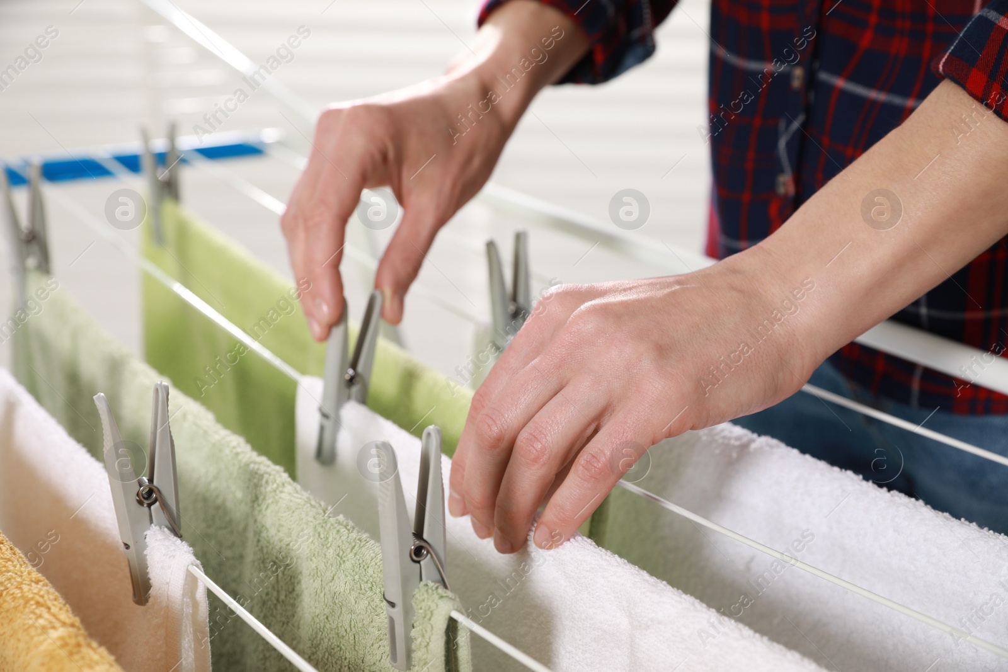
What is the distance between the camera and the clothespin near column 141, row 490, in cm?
45.1 cm
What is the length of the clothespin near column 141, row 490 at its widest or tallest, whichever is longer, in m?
0.076 m
